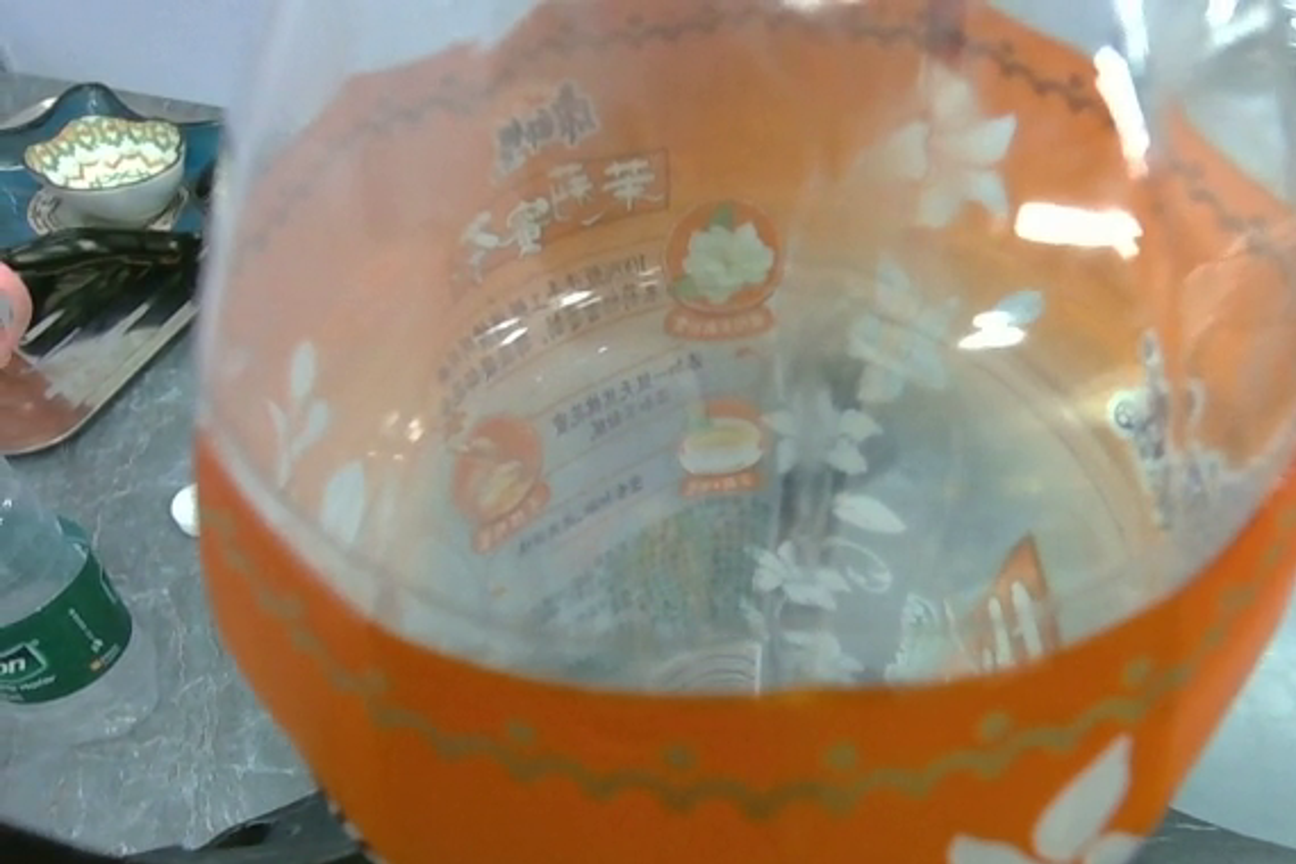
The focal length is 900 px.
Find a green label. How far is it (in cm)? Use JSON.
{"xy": [57, 649], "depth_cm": 36.0}
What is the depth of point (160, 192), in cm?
61.0
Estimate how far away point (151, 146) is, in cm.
63.5
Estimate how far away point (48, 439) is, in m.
0.52
